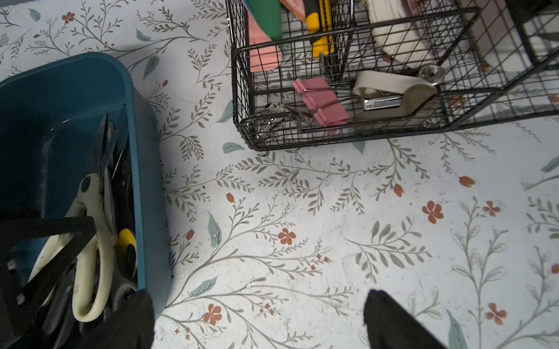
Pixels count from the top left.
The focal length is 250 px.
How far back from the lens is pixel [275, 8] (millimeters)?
238 mm
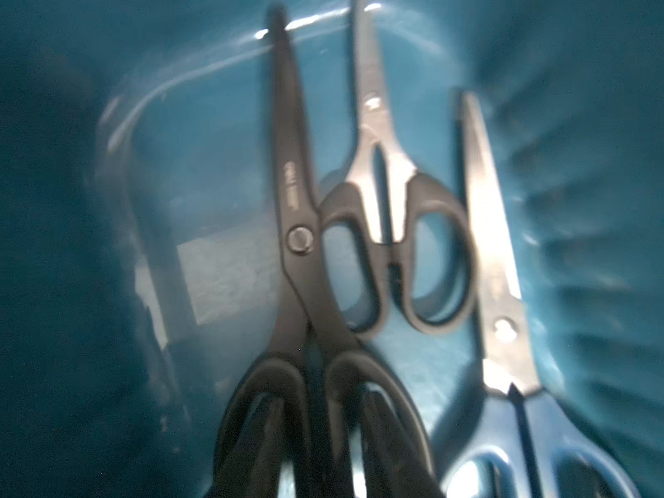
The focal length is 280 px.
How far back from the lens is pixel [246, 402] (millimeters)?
86 mm
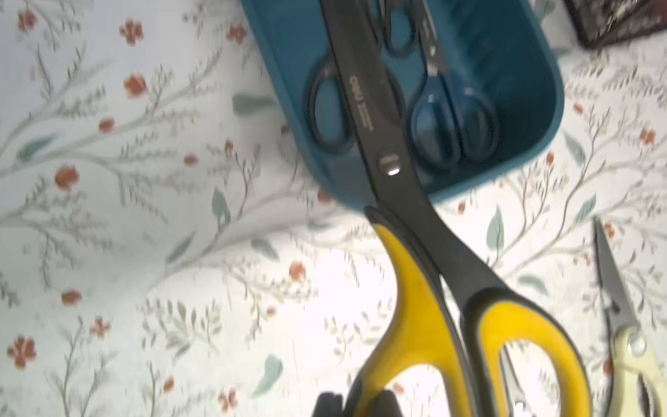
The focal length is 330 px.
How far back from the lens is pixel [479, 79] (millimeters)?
255 mm
